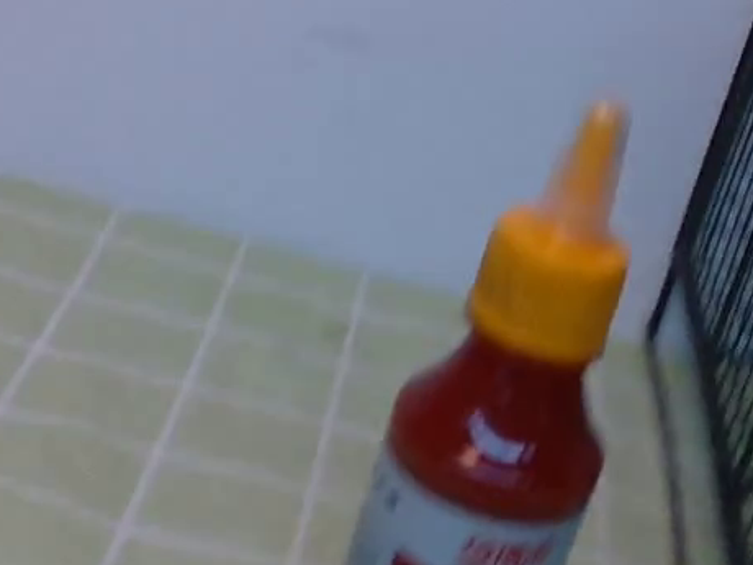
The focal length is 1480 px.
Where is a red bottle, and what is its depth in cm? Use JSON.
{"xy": [491, 459], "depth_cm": 32.5}
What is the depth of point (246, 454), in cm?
46.7
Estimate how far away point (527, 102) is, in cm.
56.7
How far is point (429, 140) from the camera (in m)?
0.57
